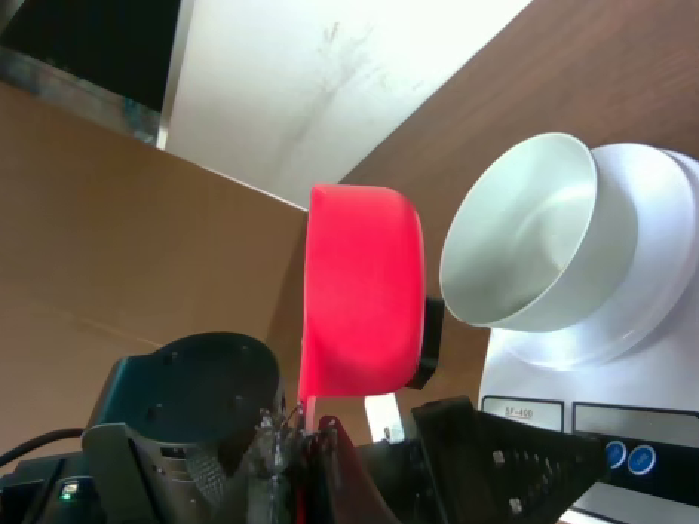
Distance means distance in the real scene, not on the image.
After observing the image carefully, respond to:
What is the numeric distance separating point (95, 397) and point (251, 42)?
0.690 m

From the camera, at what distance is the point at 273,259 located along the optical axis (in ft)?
3.557

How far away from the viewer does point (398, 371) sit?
0.108 metres

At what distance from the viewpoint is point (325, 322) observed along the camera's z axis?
105mm

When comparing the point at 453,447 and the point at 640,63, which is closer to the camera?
the point at 453,447

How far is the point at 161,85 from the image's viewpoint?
1.082m

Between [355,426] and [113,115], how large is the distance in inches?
35.56

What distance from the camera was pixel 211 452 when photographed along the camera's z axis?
0.145m

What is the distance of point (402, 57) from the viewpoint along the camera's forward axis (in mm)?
679

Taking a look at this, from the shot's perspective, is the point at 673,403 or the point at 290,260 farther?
the point at 290,260

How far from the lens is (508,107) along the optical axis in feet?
1.684

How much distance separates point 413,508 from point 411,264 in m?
0.140

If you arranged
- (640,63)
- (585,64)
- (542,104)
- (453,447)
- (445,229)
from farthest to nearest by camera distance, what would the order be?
(445,229), (542,104), (585,64), (640,63), (453,447)

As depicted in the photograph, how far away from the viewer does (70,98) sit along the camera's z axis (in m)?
1.016

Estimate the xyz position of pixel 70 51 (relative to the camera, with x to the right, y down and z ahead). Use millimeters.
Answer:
(-625, -473, 1025)

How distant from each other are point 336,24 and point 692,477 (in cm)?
62.6

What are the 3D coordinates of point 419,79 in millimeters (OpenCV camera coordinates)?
(100, -266, 710)
